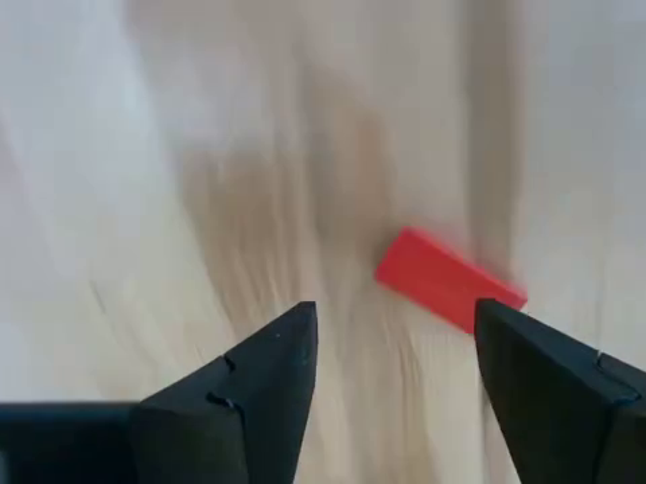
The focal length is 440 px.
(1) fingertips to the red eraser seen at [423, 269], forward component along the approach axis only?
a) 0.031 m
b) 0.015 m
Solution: a
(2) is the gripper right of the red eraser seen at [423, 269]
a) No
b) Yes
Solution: a
